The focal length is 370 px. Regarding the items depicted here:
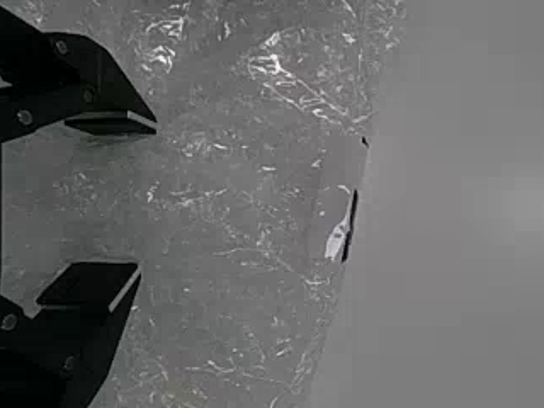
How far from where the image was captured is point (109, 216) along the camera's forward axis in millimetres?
165

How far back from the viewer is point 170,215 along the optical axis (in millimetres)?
170

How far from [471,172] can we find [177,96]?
168 millimetres

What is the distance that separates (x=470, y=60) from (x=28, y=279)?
10.17 inches

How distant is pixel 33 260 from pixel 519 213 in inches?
10.01

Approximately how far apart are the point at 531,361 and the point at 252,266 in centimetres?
17.6

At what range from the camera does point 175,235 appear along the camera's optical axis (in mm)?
170

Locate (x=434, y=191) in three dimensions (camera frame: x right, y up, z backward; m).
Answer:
(0.092, 0.007, -0.201)

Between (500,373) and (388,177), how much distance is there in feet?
0.425

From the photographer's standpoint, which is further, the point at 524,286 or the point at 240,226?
the point at 524,286

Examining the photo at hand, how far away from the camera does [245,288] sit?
0.174 m

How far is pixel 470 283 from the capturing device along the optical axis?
0.655 feet

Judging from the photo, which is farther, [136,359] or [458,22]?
[458,22]

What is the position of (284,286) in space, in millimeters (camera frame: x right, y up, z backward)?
(6, -39, -177)

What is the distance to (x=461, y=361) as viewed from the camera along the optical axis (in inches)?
7.58

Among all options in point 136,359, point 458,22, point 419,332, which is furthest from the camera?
point 458,22

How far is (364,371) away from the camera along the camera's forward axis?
0.180m

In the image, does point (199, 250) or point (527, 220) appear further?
point (527, 220)

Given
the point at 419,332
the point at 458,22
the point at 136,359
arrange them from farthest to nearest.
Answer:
the point at 458,22
the point at 419,332
the point at 136,359

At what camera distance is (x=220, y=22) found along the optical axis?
179mm

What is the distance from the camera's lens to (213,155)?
175mm

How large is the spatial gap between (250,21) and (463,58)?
13.3cm

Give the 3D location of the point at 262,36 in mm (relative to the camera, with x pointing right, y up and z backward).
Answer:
(-4, 83, -183)
